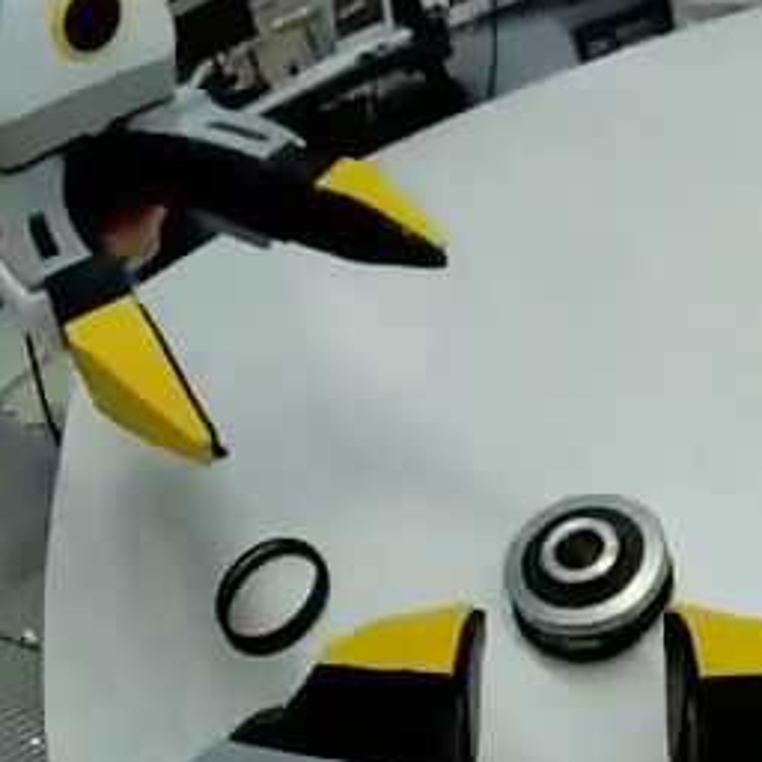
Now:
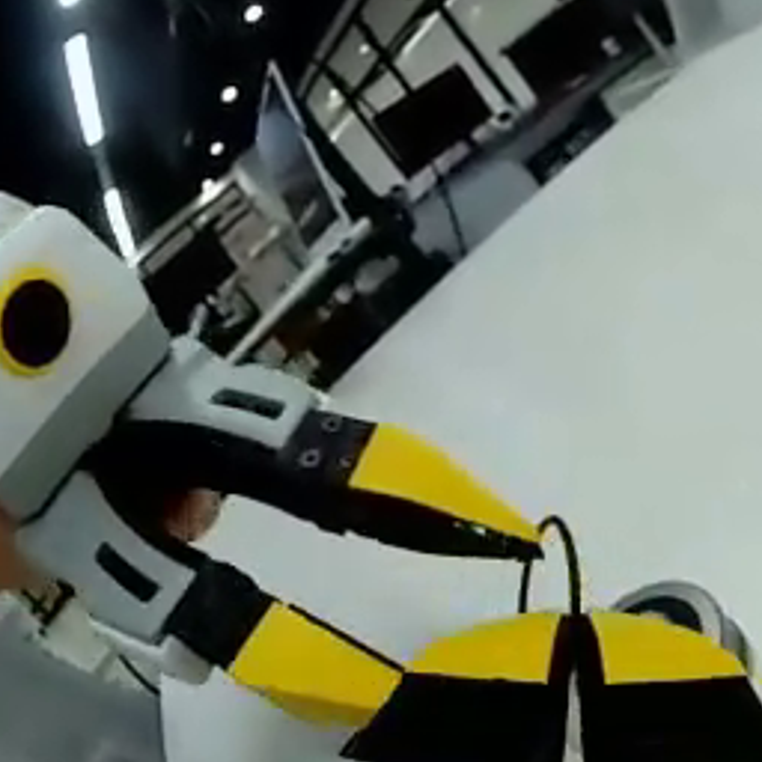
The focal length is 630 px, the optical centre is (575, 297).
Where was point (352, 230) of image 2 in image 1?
[392, 37]
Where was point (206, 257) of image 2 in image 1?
[233, 15]
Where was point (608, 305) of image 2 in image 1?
[627, 200]
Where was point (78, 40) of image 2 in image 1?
out of view
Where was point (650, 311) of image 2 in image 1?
[669, 223]
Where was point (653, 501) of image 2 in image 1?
[621, 414]
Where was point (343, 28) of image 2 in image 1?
out of view
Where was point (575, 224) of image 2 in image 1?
[614, 109]
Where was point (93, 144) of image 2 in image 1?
out of view
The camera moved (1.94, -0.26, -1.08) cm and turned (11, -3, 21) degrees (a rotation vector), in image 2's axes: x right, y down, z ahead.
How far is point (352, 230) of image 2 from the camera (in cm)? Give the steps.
Same point in image 1: (392, 37)
Lens distortion: too large to triangulate
Depth by eye ≈ 71.5 cm
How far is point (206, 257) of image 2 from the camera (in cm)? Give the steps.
Same point in image 1: (233, 15)
Lens distortion: too large to triangulate
Depth by eye ≈ 296.8 cm
